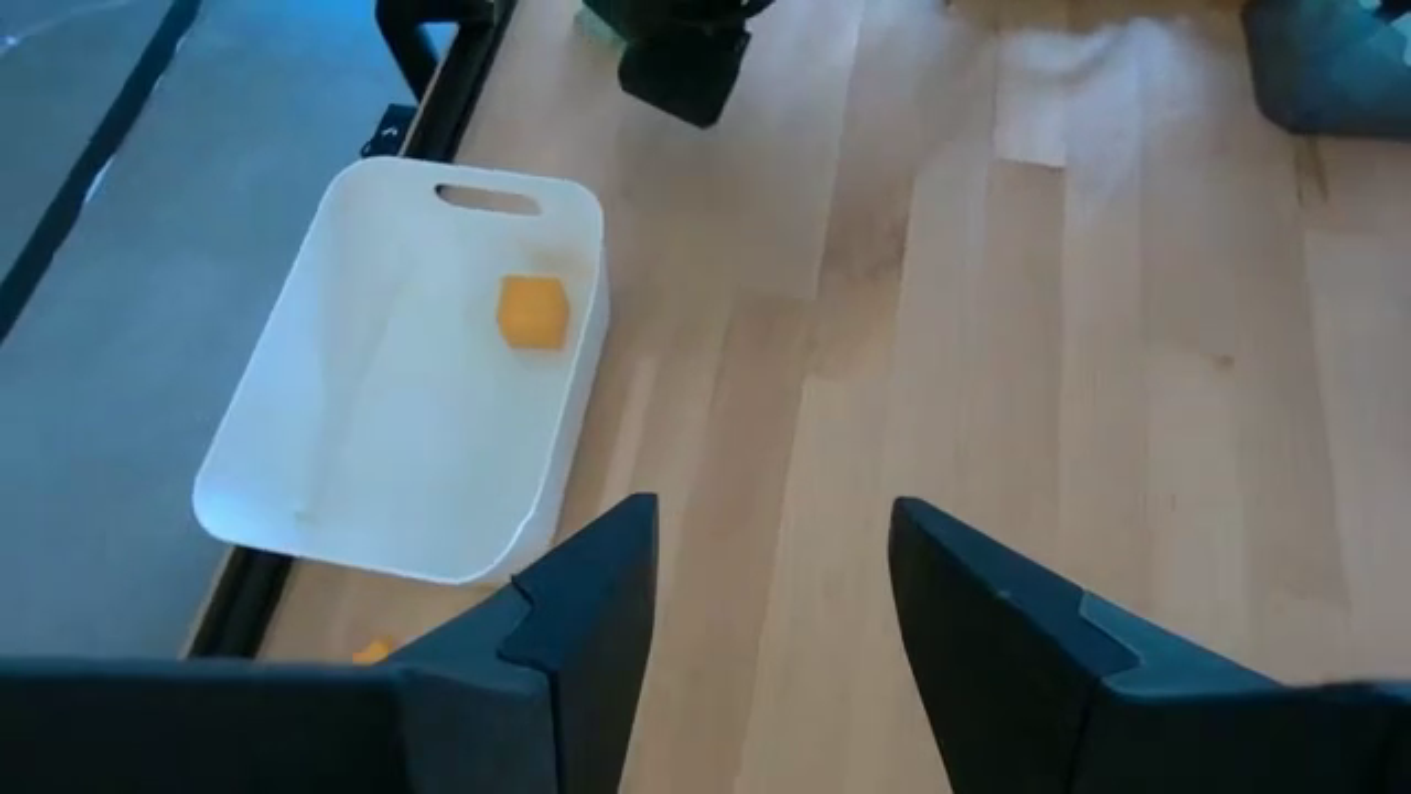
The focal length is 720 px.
From the image, the width of the block at (532, 316) is estimated at 4 cm.
Straight-line distance, the white bin at (389, 455) to the block at (532, 316): 11 cm.
The white bin lies at roughly 39 cm from the camera.
